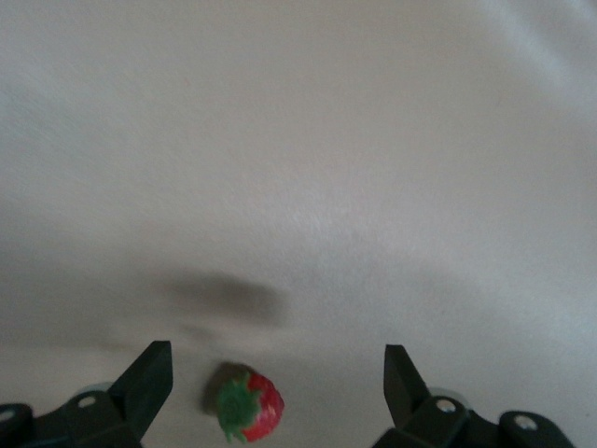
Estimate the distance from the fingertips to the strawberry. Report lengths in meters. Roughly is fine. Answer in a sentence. It's 0.03 metres.
